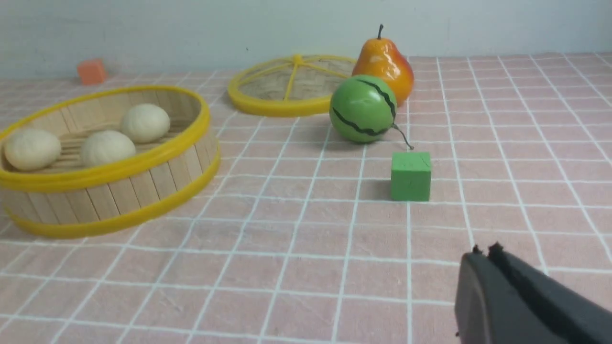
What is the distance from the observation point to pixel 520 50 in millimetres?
725

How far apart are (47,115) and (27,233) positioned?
0.162 meters

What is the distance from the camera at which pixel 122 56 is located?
829mm

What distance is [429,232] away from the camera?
36.7 cm

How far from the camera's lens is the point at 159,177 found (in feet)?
1.353

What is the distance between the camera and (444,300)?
0.994ft

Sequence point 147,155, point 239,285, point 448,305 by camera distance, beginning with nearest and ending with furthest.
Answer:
point 448,305 → point 239,285 → point 147,155

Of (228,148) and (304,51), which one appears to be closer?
(228,148)

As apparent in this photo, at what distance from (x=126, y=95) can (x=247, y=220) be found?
0.268m

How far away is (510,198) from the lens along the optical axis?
0.397 metres

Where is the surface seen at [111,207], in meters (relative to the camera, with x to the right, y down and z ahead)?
(-0.186, 0.025, 0.399)

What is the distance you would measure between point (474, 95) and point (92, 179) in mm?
488

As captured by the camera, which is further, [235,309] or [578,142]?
[578,142]

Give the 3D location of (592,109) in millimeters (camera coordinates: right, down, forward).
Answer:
(339, -86, 533)

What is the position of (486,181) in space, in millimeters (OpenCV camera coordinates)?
(167, 1, 423)

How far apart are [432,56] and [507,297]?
72.3cm

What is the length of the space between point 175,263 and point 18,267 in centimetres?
14.2

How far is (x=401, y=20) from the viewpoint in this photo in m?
0.726

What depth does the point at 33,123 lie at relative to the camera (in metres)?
0.496

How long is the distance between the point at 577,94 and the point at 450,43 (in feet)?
0.757

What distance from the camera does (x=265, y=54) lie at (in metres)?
0.785

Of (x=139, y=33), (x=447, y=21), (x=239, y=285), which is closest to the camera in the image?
(x=239, y=285)

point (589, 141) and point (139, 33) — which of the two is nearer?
point (589, 141)
